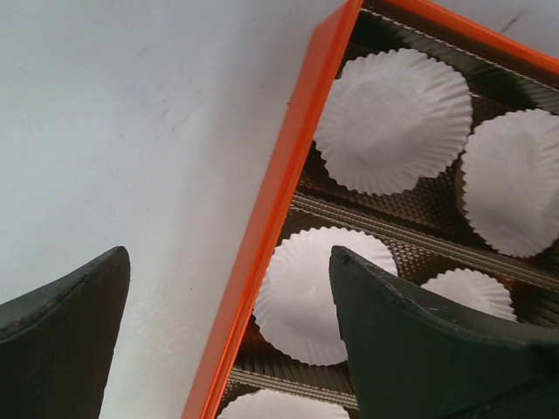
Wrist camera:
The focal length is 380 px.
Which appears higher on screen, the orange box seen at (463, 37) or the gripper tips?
The orange box seen at (463, 37) is higher in the image.
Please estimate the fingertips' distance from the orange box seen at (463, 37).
16 cm in a straight line.
